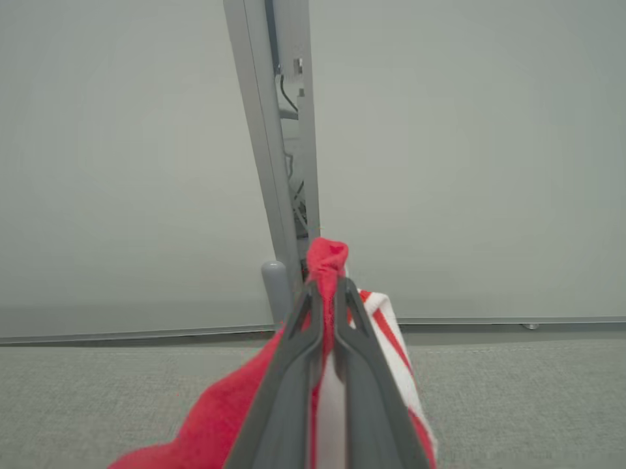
Operator: Give the depth of point <169, 30> relative to the camera. In inches, please.
Robot: 12.6 inches
Operator: Let me know whether point <13, 36> is farther from the camera than 20 inches. Answer yes or no.
Robot: no
Operator: How far does the camera sit from point <540, 241> (inches)?
Robot: 16.9 inches
Operator: Does point <608, 124> appear deeper in the image than point <173, 197>? Answer yes or no.
Robot: no
Operator: how far away is point <193, 60> from point <121, 144>
In inches, please.
Robot: 5.5 inches
